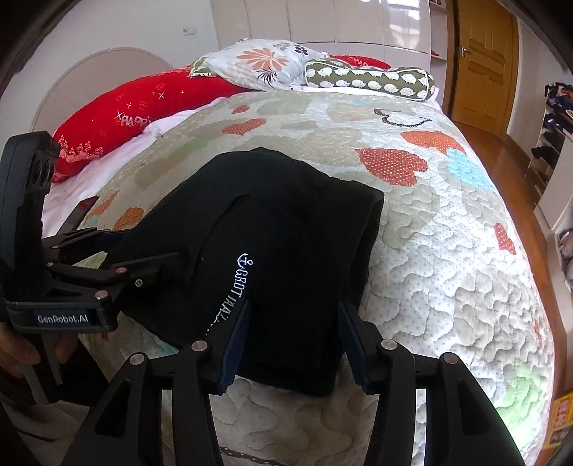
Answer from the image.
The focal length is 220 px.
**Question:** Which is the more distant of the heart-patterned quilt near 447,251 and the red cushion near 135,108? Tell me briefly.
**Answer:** The red cushion is farther.

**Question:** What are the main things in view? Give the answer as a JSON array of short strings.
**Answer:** ["bed", "heart-patterned quilt", "black cloth with white lettering", "red pillows", "white floral pillow", "green and white patterned pillow", "wooden door", "black gripper parts"]

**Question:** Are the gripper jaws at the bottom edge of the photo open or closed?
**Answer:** The jaws are open, with a gap between them.

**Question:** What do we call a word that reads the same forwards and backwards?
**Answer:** It's called a palindrome.

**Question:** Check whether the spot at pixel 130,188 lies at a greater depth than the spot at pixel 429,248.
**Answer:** Yes.

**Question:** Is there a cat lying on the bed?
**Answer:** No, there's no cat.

